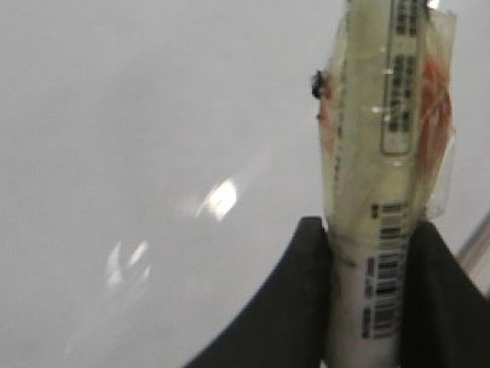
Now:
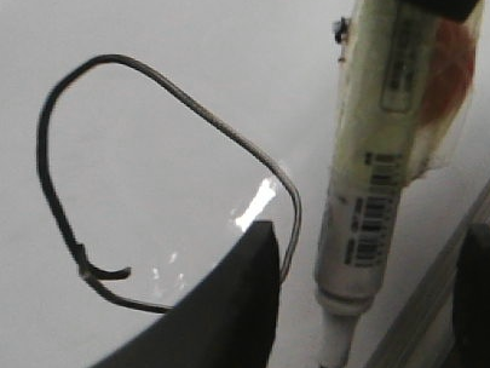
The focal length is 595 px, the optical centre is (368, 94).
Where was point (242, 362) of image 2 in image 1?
on the gripper
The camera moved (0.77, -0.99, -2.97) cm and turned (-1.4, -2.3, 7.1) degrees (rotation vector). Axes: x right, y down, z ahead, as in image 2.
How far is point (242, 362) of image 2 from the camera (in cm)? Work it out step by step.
In image 1: it moves with the camera, so can't triangulate
Depth ≈ 8.5 cm
